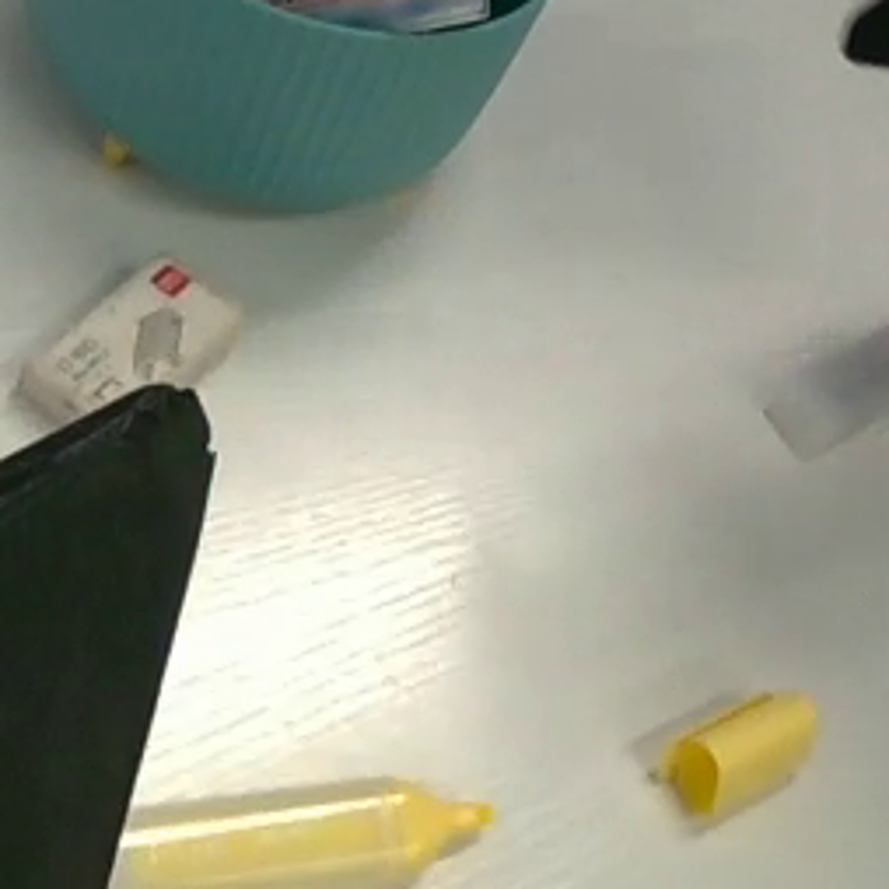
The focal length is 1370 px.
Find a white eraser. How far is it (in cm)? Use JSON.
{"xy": [166, 330], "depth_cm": 36.3}
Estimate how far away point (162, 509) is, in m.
0.138
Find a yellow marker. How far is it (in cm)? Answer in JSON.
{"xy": [267, 855], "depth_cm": 30.1}
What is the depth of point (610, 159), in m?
0.504
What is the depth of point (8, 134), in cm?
39.7
